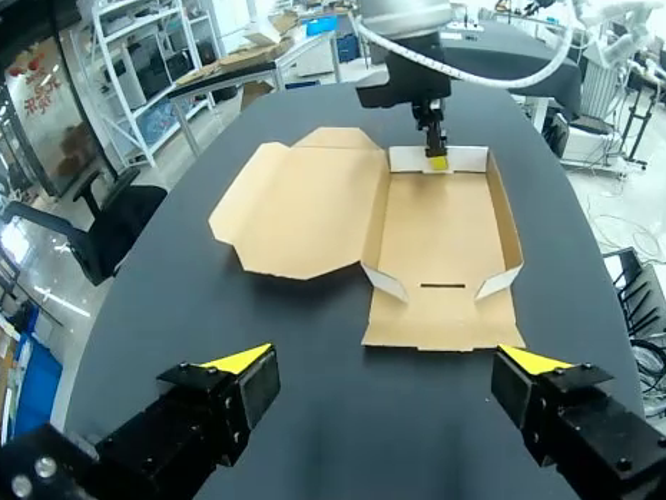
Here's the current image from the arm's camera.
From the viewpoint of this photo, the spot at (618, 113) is 1131mm away.
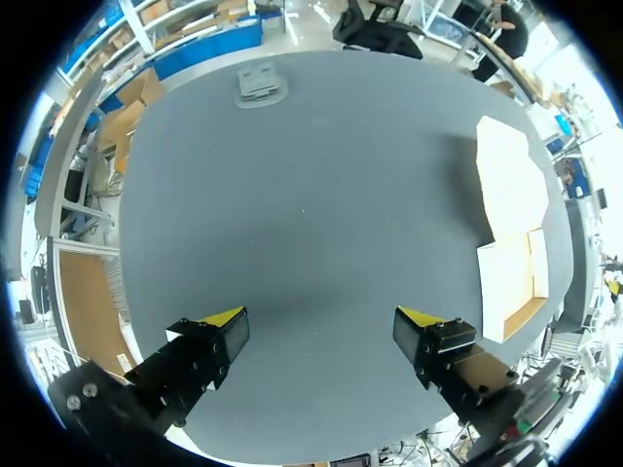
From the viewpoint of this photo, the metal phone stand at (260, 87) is 225mm away.
